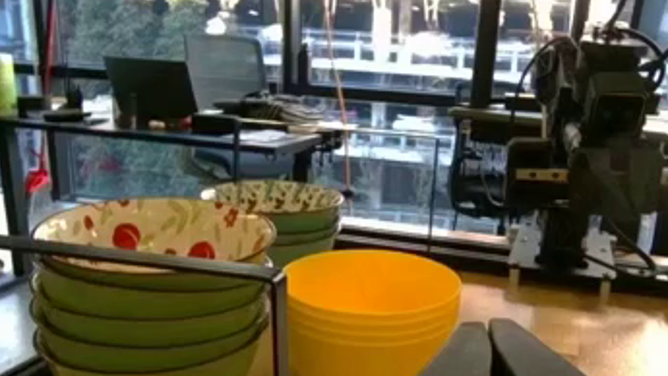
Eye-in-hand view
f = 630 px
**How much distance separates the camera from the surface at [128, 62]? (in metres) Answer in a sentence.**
The surface at [128, 62] appears at a camera distance of 2.403 metres.

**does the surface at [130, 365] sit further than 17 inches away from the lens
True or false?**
false

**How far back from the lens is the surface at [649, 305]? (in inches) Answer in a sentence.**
The z-distance from the camera to the surface at [649, 305] is 25.9 inches.

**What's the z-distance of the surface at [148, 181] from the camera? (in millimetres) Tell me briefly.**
The surface at [148, 181] sits 3612 millimetres from the camera.

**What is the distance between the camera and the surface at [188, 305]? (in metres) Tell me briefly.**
The surface at [188, 305] is at a depth of 0.308 metres.

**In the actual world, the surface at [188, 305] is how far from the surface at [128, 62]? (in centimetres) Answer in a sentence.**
The segment joining the surface at [188, 305] and the surface at [128, 62] has a length of 224.9 centimetres.

